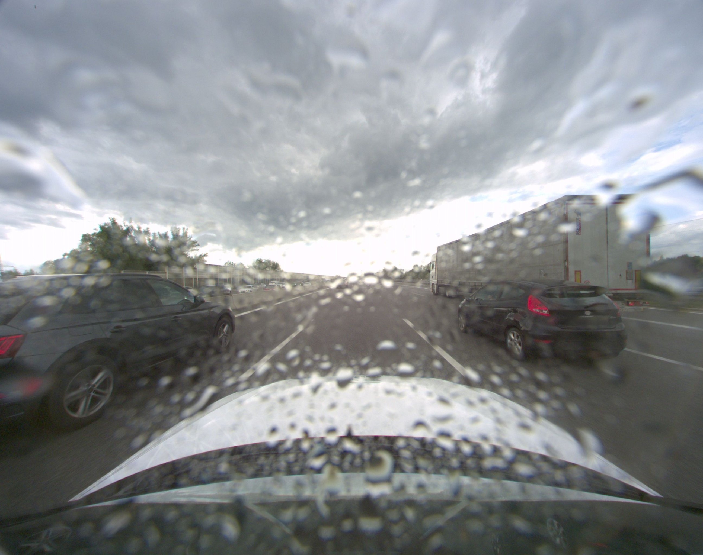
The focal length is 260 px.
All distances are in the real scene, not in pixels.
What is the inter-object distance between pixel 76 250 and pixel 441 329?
104 metres

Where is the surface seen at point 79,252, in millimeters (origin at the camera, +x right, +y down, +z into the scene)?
(-77602, -6358, 73581)

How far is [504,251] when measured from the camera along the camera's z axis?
1182cm

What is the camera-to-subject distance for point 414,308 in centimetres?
1311

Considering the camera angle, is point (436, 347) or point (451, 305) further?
point (451, 305)

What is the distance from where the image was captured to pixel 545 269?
9.10 metres

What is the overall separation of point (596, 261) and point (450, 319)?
4.38m

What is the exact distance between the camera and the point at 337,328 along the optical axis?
8327 millimetres

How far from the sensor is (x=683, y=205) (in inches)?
276

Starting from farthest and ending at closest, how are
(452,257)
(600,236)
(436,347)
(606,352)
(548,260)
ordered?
(452,257) → (548,260) → (600,236) → (436,347) → (606,352)

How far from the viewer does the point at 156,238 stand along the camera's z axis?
249 feet

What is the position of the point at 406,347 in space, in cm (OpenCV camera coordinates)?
(111, 157, 586)

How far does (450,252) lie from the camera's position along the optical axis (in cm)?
1874

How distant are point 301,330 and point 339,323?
1.57 meters

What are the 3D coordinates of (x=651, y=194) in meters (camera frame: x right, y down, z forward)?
(8.09, -2.20, 7.21)

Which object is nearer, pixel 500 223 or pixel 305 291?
pixel 500 223

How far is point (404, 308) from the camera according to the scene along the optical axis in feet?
43.5

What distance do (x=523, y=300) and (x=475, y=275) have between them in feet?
33.8

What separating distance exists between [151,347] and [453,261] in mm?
17491

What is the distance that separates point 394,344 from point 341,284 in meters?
33.9

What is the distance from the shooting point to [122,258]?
5660 centimetres

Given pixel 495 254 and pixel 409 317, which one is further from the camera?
pixel 495 254

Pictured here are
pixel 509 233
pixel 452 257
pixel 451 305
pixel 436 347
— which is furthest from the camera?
pixel 452 257
